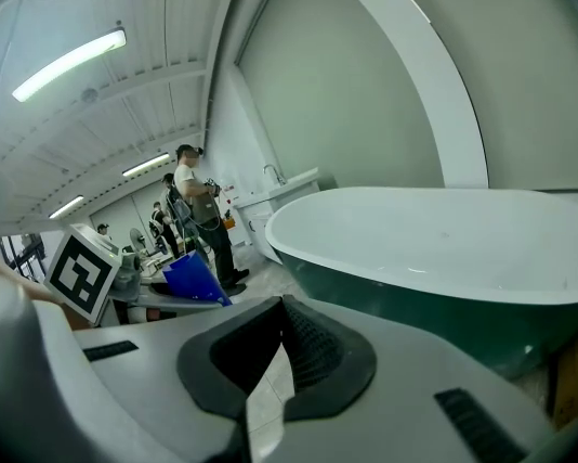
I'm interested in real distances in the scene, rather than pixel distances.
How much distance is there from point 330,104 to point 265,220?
3.271 feet

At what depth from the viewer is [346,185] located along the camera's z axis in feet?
4.044

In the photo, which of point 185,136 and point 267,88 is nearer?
point 267,88

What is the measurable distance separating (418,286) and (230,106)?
2.498 metres

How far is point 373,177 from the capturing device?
101.3 cm

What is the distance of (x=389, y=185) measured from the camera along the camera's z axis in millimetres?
956

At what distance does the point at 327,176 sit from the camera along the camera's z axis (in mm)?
1340

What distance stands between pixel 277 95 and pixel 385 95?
1.053 metres

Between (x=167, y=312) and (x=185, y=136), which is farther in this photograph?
(x=185, y=136)

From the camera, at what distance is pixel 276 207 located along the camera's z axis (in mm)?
1081

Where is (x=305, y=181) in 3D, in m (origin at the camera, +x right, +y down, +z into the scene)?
(0.126, -0.367, 1.169)

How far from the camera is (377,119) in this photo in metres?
0.788

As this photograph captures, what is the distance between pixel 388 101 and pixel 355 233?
0.800 m

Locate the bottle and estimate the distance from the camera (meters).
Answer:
(194,279), 0.174 meters

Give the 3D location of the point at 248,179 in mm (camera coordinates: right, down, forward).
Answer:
(-601, -764, 2288)

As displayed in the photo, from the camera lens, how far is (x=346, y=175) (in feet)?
3.867

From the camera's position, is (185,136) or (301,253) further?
(185,136)

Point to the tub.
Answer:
(445, 242)

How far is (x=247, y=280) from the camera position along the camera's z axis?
69.92 inches
